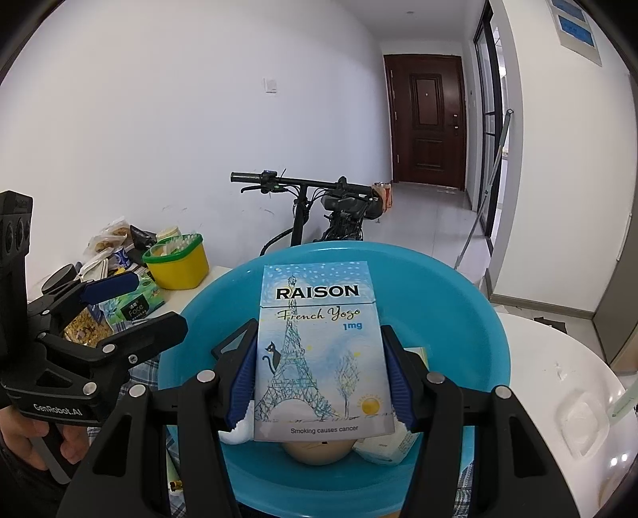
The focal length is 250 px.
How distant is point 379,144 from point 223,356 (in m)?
3.299

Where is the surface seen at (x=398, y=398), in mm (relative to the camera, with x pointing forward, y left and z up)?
(78, -30, -49)

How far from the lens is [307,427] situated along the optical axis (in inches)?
3.12

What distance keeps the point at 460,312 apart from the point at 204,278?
490mm

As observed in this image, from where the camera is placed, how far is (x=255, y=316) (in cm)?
32.9

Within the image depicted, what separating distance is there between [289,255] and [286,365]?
0.272 meters

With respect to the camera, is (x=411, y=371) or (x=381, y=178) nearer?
(x=411, y=371)

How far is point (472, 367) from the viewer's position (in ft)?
0.598

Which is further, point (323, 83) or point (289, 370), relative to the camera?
point (323, 83)

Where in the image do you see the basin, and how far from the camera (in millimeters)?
(471, 319), 215 millimeters

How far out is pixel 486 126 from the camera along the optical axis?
6.162 ft

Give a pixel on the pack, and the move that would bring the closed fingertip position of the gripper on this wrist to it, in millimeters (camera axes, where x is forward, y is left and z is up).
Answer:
(321,351), offset (-30, -1, 1)

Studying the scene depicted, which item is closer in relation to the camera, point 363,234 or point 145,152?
point 145,152

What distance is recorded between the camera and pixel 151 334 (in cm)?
10.0

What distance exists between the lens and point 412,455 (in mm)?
147

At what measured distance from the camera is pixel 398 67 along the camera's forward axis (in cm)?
263.8

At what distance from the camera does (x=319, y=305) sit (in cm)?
11.3

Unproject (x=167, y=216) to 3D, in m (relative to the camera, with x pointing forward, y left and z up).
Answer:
(0.733, 0.528, 0.178)

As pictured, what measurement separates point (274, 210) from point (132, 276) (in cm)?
115.3
